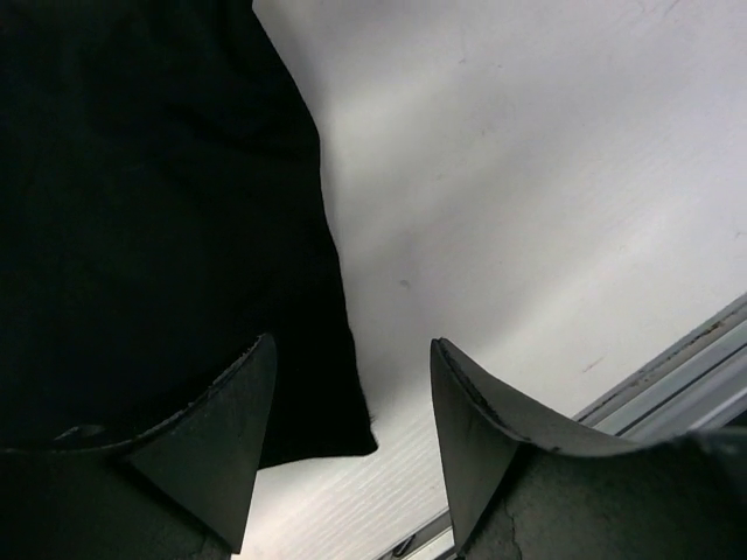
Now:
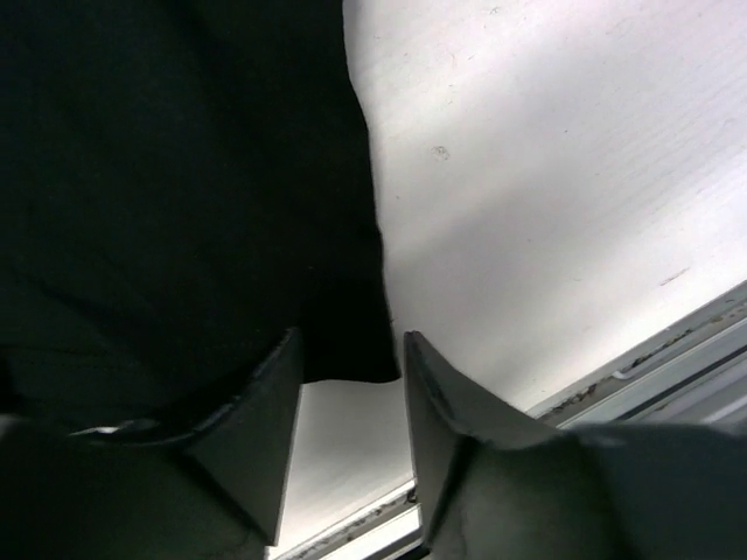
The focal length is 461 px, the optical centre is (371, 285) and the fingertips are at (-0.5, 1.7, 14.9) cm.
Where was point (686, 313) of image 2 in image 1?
[612, 387]
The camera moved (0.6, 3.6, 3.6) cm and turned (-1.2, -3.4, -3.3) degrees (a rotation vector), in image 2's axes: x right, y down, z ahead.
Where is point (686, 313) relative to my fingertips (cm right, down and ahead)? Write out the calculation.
In image 1: (612, 387)
Lens distortion: small
Corrected for the turn = (612, 387) rotated by (1.2, 3.4, 3.3) degrees = (640, 395)
Disparity in y = 395 − 313 = 82 px
Pixels from centre = 395 − 285 = 110 px
Depth = (focal length × move down − pixels from centre × move ahead) ÷ disparity = (461 × 3.6 − 110 × 3.6) ÷ 82 = (1659.6 − 396) ÷ 82 = 1263.6 ÷ 82 = 15.4 cm
Right of the camera ≈ 10.7 cm
Down from the camera ≈ 0.9 cm
Offset = (right, down, depth) − fingertips = (10.7, 0.9, 15.4) − (-0.5, 1.7, 14.9) = (11.2, -0.8, 0.5) cm
Between the fingers? no
